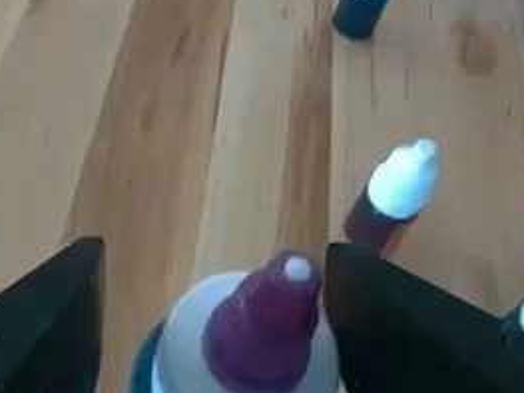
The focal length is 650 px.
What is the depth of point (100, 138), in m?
0.238
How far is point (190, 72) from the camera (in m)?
0.263
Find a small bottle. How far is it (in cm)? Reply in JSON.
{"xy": [395, 196], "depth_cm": 19.4}
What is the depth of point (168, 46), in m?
0.271
